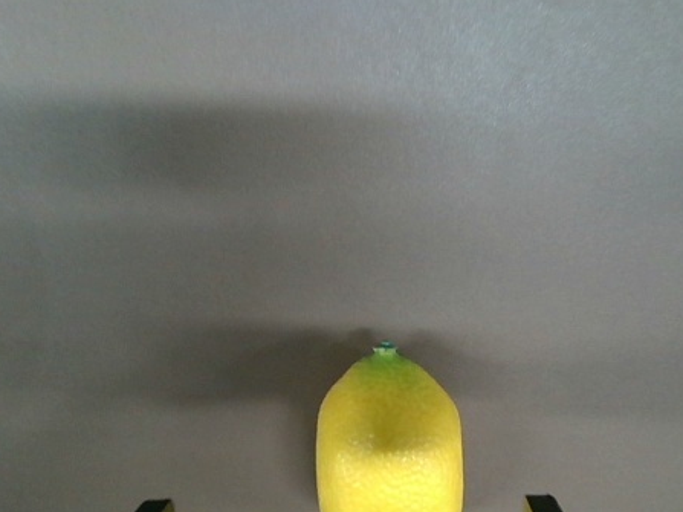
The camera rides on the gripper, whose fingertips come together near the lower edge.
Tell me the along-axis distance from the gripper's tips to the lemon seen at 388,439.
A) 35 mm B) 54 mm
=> B)
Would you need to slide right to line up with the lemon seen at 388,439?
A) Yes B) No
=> A)
